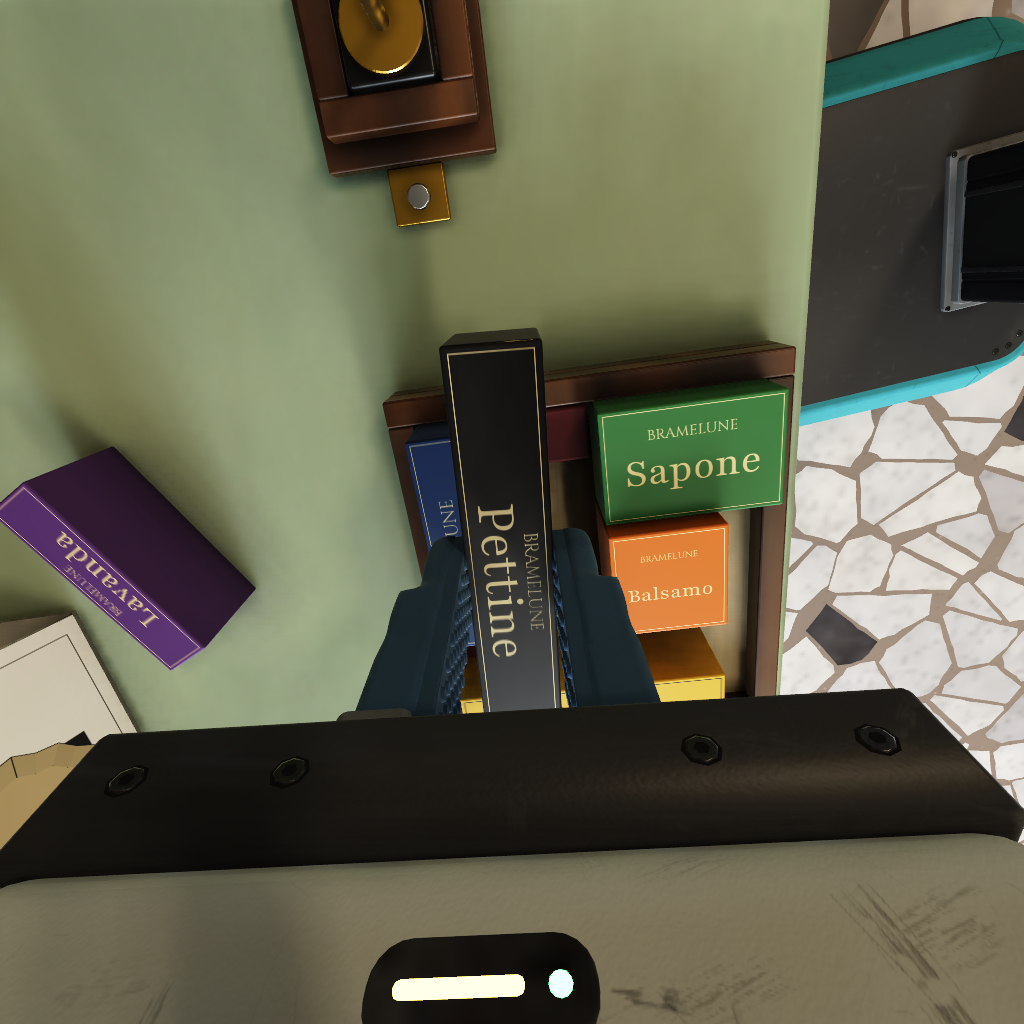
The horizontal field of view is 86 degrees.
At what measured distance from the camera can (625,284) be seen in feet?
0.821

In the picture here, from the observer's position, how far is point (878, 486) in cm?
108.7

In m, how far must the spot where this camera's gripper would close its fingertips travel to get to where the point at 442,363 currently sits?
0.063

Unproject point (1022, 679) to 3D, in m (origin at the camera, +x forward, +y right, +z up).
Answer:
(1.261, 1.169, -0.384)

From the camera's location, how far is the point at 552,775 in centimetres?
6.5

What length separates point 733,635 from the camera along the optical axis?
0.306 metres

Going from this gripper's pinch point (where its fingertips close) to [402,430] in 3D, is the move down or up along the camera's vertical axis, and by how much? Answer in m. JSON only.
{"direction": "up", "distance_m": 0.052}

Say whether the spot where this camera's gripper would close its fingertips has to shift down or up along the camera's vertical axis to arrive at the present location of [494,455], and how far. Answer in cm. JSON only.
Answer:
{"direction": "up", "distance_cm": 2.9}

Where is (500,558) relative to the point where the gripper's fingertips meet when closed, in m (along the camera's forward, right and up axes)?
(-0.016, -0.003, 0.002)

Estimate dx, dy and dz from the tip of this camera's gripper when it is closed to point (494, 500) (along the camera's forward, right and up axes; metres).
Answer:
(-0.022, -0.004, 0.018)

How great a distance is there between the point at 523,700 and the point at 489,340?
0.342ft

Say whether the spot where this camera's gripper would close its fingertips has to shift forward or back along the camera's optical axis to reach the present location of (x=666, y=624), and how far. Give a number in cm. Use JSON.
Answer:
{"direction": "forward", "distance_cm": 8.6}

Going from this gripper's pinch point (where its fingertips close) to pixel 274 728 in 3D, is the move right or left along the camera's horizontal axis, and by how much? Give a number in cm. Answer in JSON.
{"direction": "left", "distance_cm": 3.2}

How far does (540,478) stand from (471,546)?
0.026 m

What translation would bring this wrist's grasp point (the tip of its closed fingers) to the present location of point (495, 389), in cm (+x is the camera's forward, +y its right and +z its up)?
(-3.3, -0.4, 4.4)

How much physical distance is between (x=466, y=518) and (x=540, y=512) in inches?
0.76

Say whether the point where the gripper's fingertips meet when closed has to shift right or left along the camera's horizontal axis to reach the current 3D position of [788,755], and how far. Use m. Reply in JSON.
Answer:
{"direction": "right", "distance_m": 0.032}

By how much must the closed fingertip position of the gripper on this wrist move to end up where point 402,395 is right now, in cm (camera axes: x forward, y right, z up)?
(9.2, -5.1, 6.9)

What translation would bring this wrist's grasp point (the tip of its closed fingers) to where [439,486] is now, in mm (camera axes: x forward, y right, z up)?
(68, -30, 26)

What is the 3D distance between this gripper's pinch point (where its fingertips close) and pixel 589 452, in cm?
10.5
